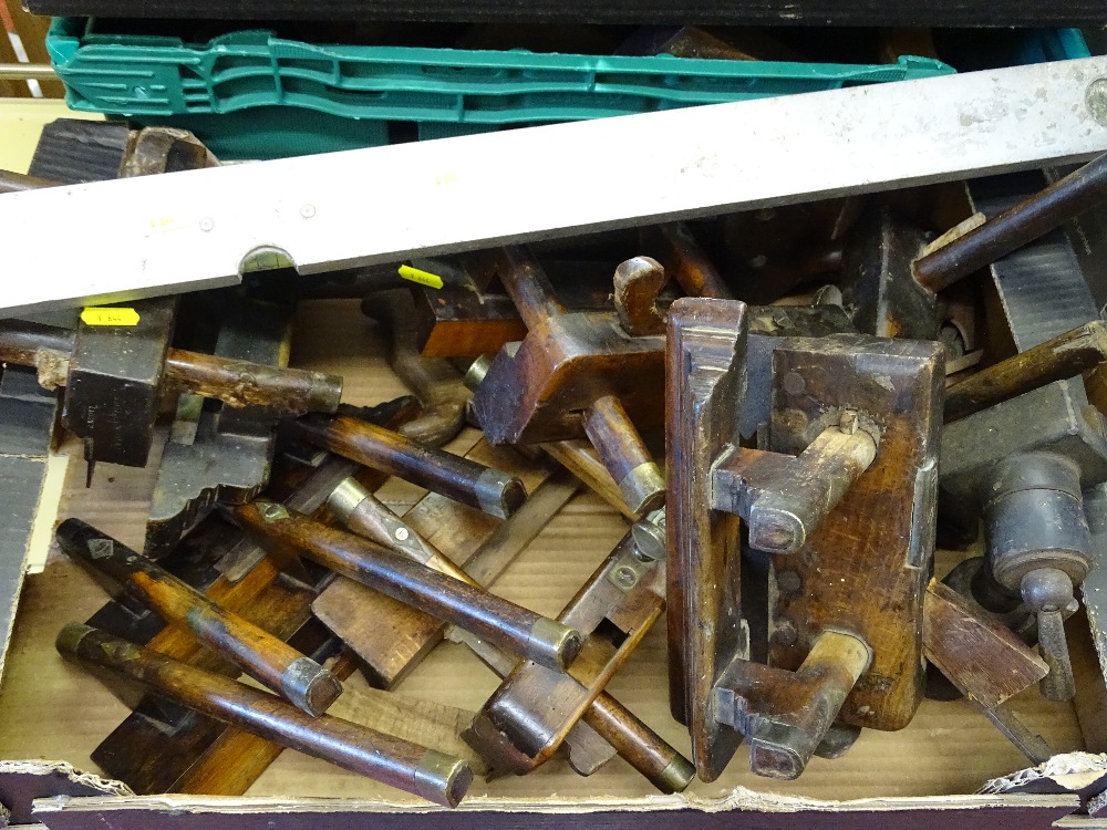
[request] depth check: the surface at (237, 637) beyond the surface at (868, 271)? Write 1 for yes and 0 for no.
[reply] 0
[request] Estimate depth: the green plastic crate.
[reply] It's roughly 34.4 inches from the lens.
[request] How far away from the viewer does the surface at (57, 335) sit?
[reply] Roughly 32.3 inches.
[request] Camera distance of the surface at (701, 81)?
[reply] 34.9 inches from the camera.
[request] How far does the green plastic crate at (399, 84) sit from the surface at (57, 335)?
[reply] About 9.5 inches, straight-line.
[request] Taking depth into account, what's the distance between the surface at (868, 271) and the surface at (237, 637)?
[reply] Around 16.7 inches, point to point.
